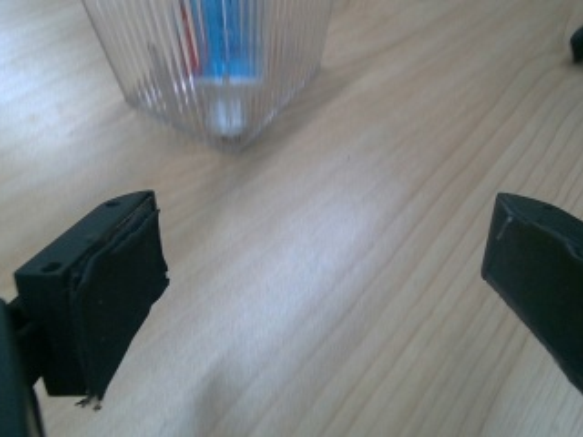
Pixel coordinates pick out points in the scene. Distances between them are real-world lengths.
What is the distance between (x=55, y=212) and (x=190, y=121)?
0.253 ft

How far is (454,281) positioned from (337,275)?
5.3cm

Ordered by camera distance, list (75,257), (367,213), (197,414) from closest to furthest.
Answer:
(75,257) → (197,414) → (367,213)

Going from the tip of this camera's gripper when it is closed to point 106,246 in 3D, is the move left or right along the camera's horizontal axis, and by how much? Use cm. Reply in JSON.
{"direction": "left", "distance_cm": 4.8}

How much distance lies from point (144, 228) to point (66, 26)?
0.816ft

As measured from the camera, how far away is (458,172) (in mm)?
212

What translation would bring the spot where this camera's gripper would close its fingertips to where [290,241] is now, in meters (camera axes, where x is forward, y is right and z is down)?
(0.071, -0.012, 0.008)

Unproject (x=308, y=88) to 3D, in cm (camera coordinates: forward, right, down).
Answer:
(24.3, 1.1, -8.0)

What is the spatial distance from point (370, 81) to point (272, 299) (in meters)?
0.16

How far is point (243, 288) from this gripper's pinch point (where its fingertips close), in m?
0.07

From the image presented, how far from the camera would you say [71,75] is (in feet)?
0.78

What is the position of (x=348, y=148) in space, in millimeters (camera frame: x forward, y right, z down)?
(217, 32, -38)

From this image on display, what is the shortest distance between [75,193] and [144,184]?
32mm

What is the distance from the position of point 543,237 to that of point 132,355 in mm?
142

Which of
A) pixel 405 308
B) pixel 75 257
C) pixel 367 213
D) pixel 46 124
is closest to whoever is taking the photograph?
pixel 75 257

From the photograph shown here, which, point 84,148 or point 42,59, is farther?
point 42,59

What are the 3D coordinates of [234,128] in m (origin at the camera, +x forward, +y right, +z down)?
(0.201, -0.029, -0.046)

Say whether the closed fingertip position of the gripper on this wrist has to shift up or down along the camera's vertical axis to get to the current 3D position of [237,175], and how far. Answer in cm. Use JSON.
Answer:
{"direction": "up", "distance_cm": 2.4}

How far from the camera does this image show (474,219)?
19.5 centimetres

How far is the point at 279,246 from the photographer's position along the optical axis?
18.1cm

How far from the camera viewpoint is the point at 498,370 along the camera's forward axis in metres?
0.15

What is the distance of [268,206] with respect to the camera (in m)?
0.19

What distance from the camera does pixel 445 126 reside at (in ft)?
0.76

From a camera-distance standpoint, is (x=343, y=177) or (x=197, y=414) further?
(x=343, y=177)

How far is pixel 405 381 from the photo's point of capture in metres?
0.15

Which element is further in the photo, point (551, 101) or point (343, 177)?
point (551, 101)

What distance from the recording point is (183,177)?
20.0 centimetres
